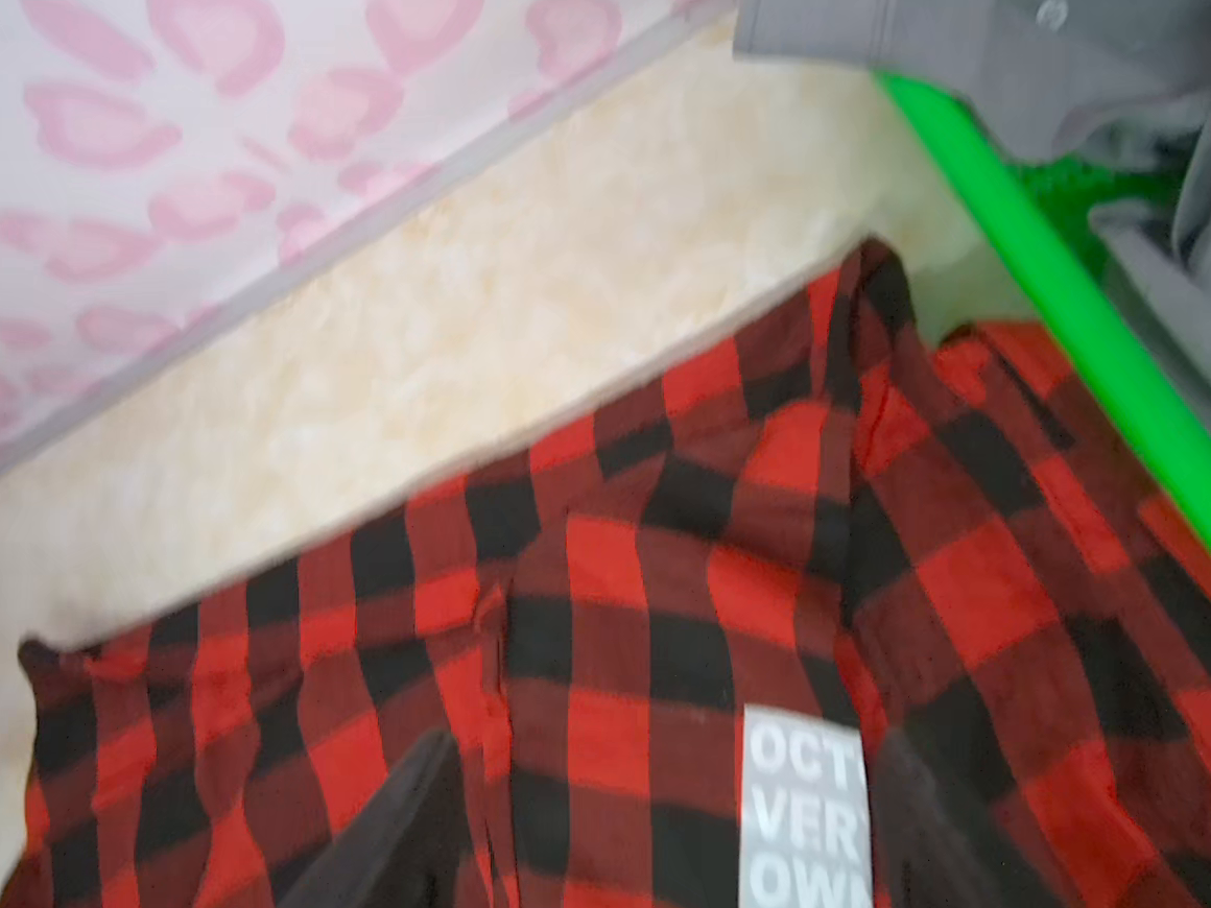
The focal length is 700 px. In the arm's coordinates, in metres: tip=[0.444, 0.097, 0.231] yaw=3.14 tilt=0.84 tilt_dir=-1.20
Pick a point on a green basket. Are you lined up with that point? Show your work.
Green basket: pixel (1196, 446)
Going straight down, the gripper lands at: (856, 657)
Error right in the picture ≈ 0.104 m
Error up in the picture ≈ 0.056 m
Picture right, in the arm's axes = (cos(yaw), sin(yaw)) = (cos(3.14), sin(3.14)) = (-1.000, 0.002)
Picture up, in the arm's axes = (-sin(yaw), cos(yaw)) = (-0.002, -1.000)
Move = error right * picture right + error up * picture up = 0.104 * (-1.000, 0.002) + 0.056 * (-0.002, -1.000) = (-0.104, -0.056) m
Target = tip + move = (0.444, 0.097) + (-0.104, -0.056) = (0.340, 0.041) m
Length of the move = sqrt((-0.104)^2 + (-0.056)^2) = 0.118 m
Lined up (within 0.02 m)? 0.118 >= 0.02, so no
